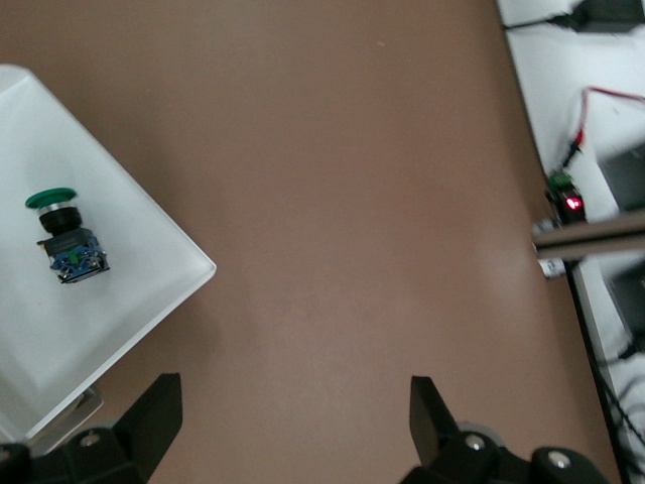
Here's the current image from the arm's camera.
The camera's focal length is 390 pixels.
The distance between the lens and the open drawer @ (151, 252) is 37 cm.
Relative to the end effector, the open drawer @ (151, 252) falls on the left.
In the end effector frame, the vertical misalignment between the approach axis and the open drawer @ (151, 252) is 3 cm up.
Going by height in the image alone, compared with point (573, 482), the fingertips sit higher.
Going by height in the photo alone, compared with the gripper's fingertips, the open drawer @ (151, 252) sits higher.
